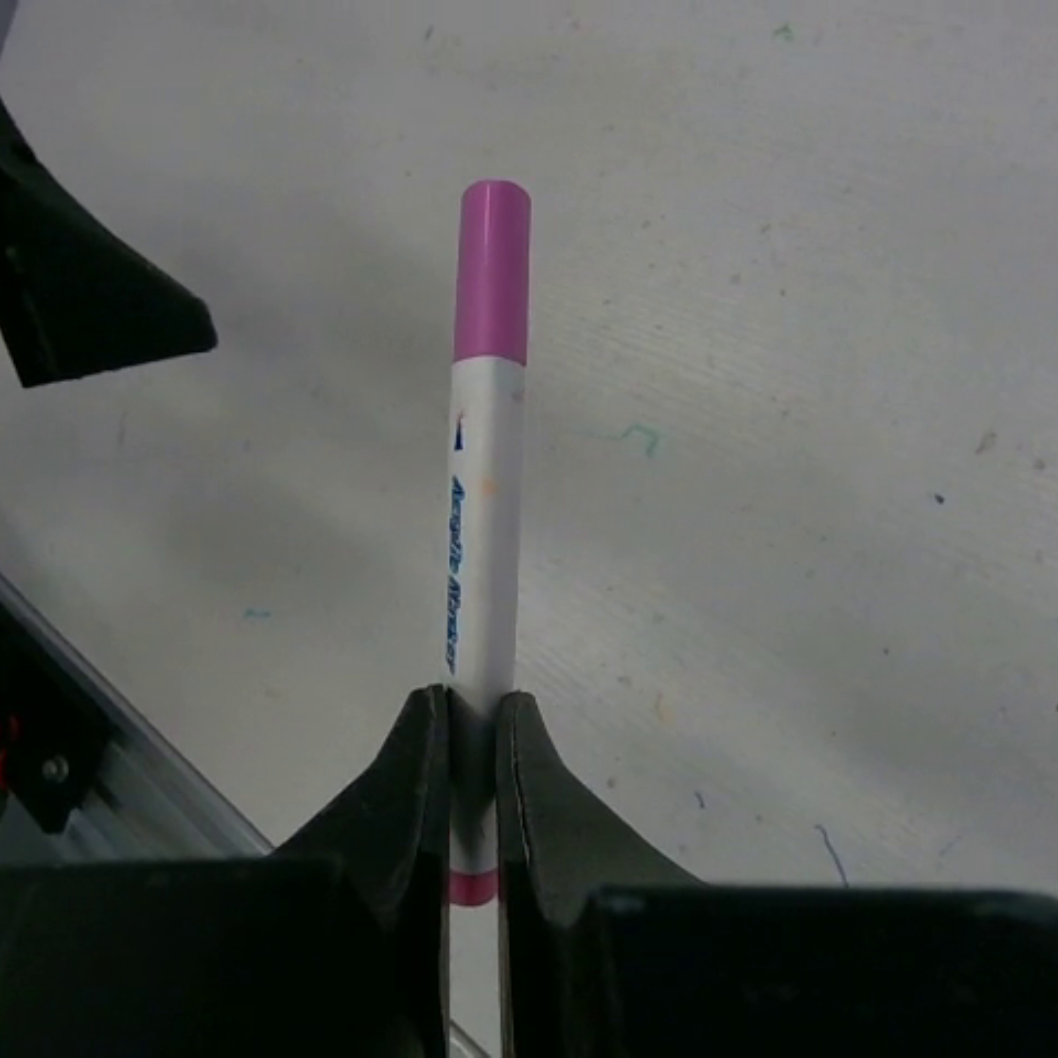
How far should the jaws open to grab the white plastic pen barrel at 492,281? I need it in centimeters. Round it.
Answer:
About 1 centimeter.
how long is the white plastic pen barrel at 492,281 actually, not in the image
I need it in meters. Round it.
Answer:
About 0.12 meters.
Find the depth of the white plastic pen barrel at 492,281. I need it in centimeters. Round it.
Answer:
About 14 centimeters.
